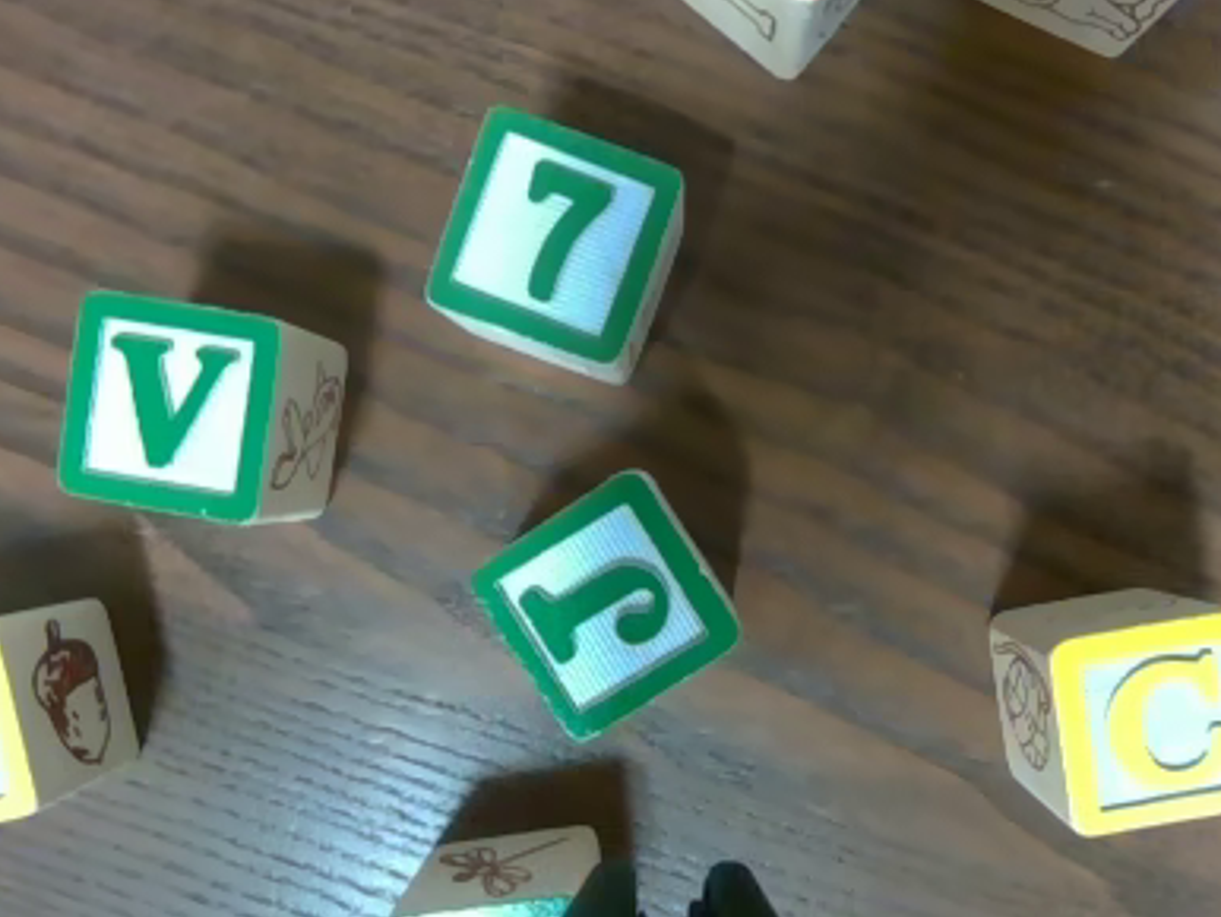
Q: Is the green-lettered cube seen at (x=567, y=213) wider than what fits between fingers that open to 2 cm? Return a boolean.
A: True
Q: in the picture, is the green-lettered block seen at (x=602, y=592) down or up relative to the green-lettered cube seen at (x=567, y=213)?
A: down
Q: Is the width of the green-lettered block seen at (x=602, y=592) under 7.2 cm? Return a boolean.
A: True
